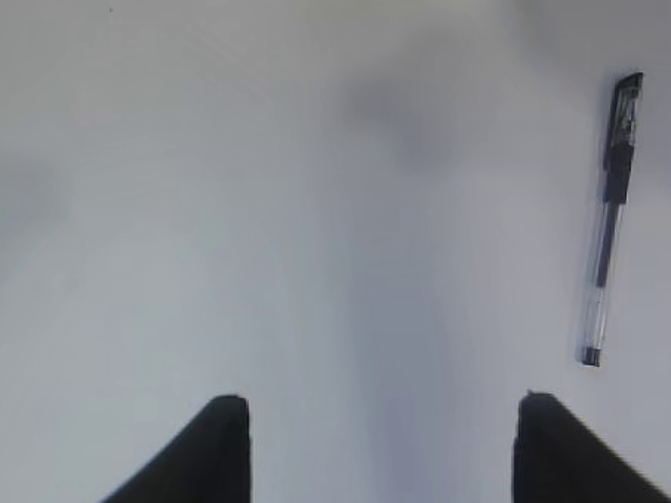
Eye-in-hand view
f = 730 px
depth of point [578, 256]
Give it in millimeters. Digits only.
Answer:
367
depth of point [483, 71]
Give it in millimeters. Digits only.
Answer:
367
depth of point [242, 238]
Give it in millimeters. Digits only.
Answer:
349
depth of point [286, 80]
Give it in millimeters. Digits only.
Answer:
356
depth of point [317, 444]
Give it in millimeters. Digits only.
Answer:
347
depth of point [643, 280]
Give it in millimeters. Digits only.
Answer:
370
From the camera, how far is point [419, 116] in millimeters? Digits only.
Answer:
362
